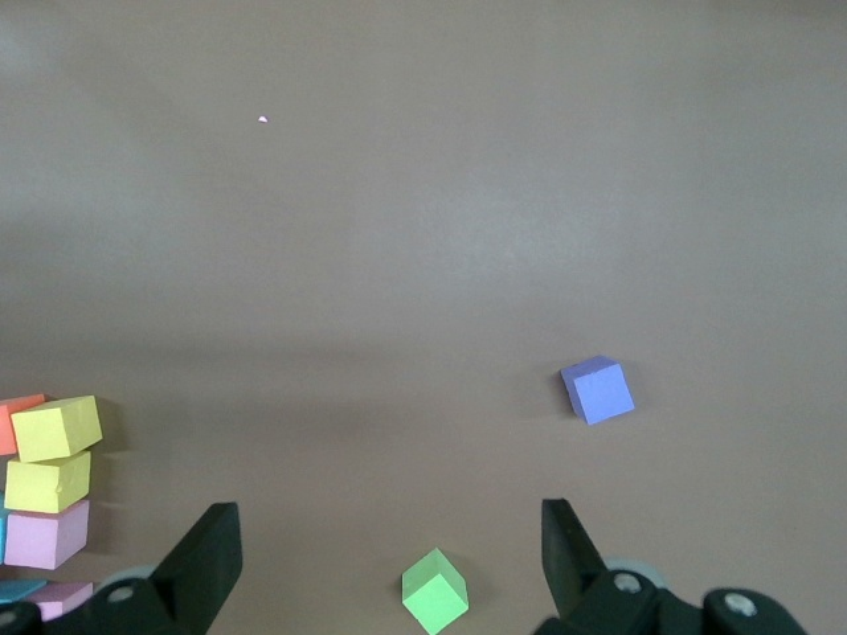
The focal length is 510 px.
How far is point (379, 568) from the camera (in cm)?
68.0
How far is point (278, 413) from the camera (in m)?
0.662
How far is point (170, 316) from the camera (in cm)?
65.1
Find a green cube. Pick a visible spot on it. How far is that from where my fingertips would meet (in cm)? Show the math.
Where the fingertips would meet: at (392, 505), depth ≈ 16.4 cm
Green cube: at (434, 592), depth ≈ 62.0 cm
Forward = object depth - fingertip depth = 62.0 - 16.4 = 45.6 cm
Right of the fingertips ≈ 2.1 cm
Down from the fingertips ≈ 27.2 cm
Distance = sqrt(forward^2 + right^2 + down^2) = sqrt(45.6^2 + 2.1^2 + 27.2^2) = 53.1 cm
